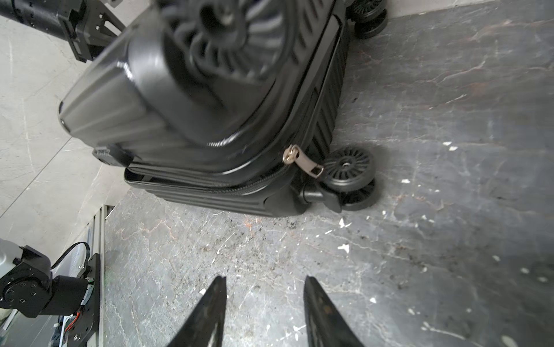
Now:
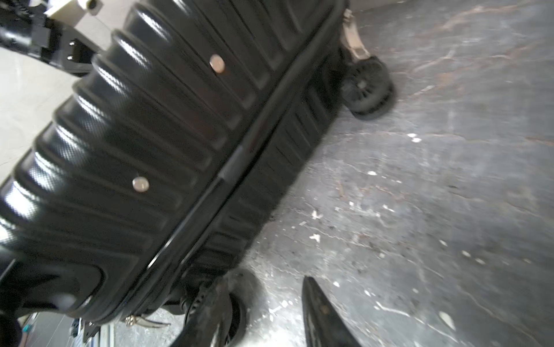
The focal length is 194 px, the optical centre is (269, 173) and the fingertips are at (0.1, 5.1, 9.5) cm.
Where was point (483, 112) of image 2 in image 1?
[526, 122]
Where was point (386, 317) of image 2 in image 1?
[437, 339]
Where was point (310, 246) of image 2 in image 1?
[338, 257]
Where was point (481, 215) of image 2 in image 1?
[537, 229]
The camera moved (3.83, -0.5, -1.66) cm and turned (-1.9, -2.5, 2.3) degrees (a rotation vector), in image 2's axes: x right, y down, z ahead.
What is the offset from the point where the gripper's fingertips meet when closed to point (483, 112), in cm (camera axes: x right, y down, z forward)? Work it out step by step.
In image 1: (526, 122)
Lens distortion: small
Corrected for the turn = (526, 122) rotated by (1.9, 2.5, -2.3) degrees = (551, 100)
Disparity in x = 551 − 483 = 68 px
Pixels from centre = 551 − 269 = 282 px
Depth = (focal length × move right − pixels from centre × move ahead) / disparity = (194 × 3.83 − 282 × (-1.66)) / 68 = (743.02 − (-468.12)) / 68 = 1211.14 / 68 = 17.8 cm
Right of the camera ≈ 19.7 cm
Down from the camera ≈ -5.2 cm
From the fingertips = (right, down, depth) − fingertips = (19.7, -5.2, 17.8) − (0.1, 5.1, 9.5) = (19.6, -10.3, 8.3) cm
Would the fingertips close on that exact spot? no
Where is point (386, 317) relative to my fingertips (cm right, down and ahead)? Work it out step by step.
In image 1: (437, 339)
Lens distortion: small
Corrected for the turn = (437, 339) rotated by (1.9, 2.5, -2.3) degrees = (454, 327)
Disparity in x = 454 − 386 = 68 px
Pixels from centre = 454 − 269 = 185 px
Depth = (focal length × move right − pixels from centre × move ahead) / disparity = (194 × 3.83 − 185 × (-1.66)) / 68 = (743.02 − (-307.1)) / 68 = 1050.12 / 68 = 15.4 cm
Right of the camera ≈ 9.4 cm
Down from the camera ≈ 10.6 cm
From the fingertips = (right, down, depth) − fingertips = (9.4, 10.6, 15.4) − (0.1, 5.1, 9.5) = (9.3, 5.5, 5.9) cm
Would the fingertips close on that exact spot? no
